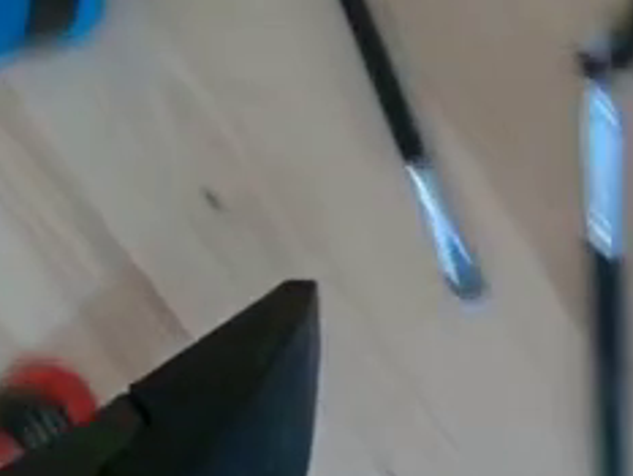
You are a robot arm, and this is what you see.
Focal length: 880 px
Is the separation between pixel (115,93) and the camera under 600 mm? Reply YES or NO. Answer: YES
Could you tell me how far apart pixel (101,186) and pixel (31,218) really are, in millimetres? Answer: 24 mm
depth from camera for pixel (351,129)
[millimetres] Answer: 220 mm
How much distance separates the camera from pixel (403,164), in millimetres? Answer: 220 mm
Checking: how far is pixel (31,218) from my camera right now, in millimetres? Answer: 252 mm
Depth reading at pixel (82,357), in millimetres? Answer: 263 mm
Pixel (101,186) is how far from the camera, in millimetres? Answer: 243 mm
